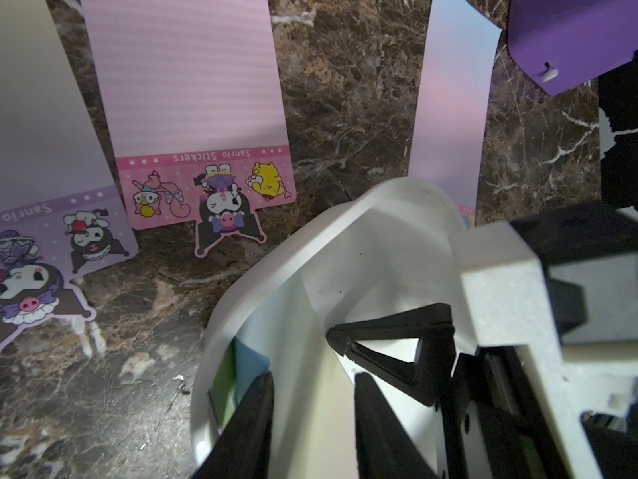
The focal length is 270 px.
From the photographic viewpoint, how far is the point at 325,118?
0.18 meters

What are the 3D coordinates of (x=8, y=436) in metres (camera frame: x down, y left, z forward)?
(0.082, 0.138, 0.115)

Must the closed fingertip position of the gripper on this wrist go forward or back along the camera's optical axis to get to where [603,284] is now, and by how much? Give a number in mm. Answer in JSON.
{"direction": "back", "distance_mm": 26}

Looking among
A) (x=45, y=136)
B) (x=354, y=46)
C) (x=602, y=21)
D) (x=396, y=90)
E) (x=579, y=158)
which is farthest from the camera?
(x=579, y=158)

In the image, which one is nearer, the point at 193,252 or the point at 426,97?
the point at 193,252

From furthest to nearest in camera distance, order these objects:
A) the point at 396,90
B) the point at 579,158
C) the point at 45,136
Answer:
1. the point at 579,158
2. the point at 396,90
3. the point at 45,136

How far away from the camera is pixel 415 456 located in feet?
0.20

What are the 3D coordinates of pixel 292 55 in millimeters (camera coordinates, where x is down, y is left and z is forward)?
(-111, 18, 169)

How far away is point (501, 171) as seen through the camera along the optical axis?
290 millimetres

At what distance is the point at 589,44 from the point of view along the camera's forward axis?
0.26 meters

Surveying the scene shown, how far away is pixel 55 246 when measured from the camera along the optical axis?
11.8cm

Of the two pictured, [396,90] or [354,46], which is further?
[396,90]

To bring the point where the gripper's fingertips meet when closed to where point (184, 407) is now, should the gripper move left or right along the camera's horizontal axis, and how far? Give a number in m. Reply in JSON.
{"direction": "left", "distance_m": 0.072}

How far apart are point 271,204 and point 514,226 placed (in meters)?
0.12

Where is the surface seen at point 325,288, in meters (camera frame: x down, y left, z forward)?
(0.032, -0.004, 0.188)

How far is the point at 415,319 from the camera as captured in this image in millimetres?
162

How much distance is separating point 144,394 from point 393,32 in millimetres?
282

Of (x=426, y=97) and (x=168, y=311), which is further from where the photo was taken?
(x=426, y=97)

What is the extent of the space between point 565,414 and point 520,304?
0.128ft

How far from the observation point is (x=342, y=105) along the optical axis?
190 millimetres

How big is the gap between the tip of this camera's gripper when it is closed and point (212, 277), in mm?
86

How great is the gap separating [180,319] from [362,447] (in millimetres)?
112

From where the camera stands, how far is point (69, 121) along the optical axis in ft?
0.39

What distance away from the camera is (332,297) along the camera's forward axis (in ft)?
0.63

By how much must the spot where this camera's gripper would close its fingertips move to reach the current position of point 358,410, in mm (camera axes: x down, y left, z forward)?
(5, -17, -6)

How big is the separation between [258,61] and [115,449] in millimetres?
214
